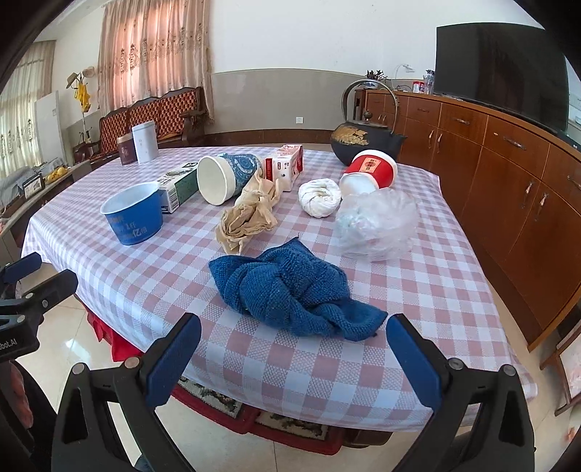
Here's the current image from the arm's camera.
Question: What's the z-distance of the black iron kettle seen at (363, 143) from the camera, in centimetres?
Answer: 35.8 centimetres

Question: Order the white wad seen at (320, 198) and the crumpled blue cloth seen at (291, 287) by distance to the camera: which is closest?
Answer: the crumpled blue cloth

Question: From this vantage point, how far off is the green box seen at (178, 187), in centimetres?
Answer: 27.9 centimetres

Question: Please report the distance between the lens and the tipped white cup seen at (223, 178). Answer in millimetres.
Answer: 263 millimetres

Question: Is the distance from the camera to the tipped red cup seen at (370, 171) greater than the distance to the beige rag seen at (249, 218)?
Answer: yes

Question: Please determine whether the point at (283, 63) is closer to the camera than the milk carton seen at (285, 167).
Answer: no

